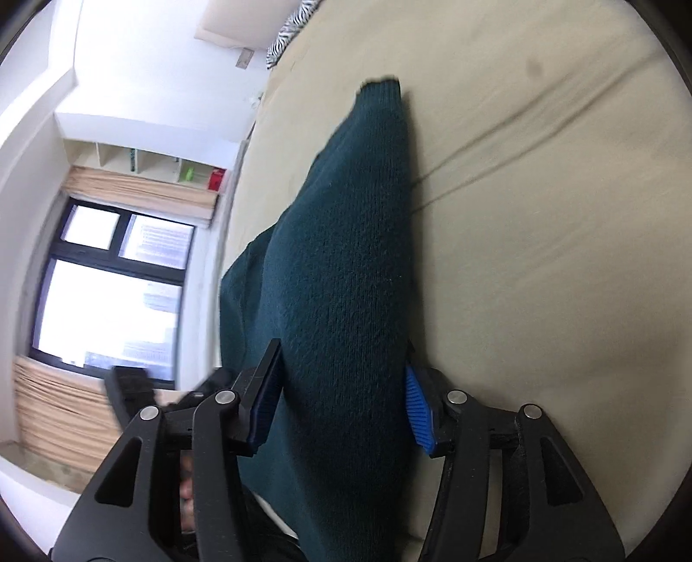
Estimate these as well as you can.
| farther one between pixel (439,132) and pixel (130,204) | Pixel (130,204). |
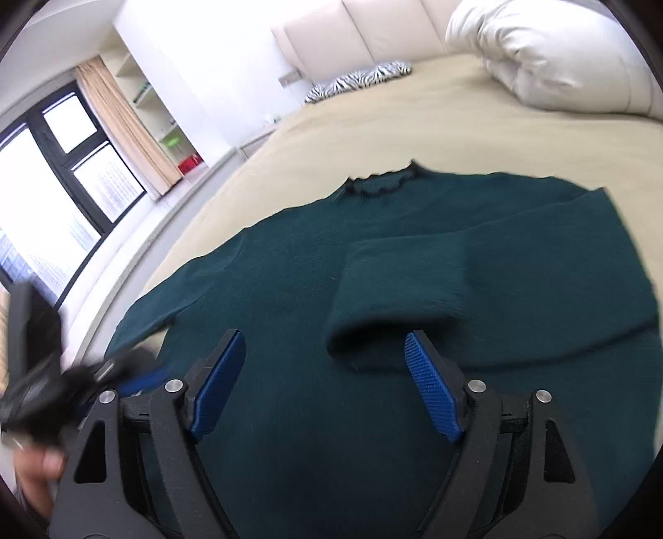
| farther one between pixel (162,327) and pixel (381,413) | Pixel (162,327). |
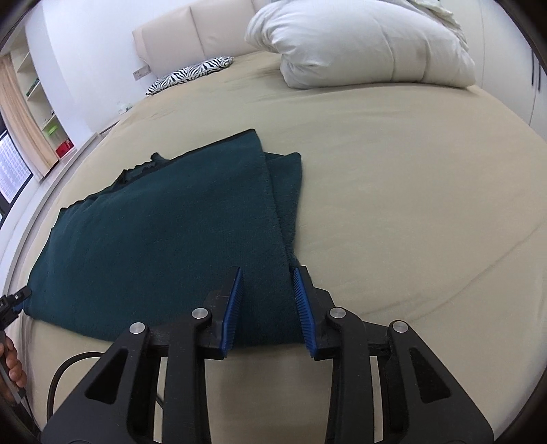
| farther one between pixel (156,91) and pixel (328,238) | Pixel (156,91). |
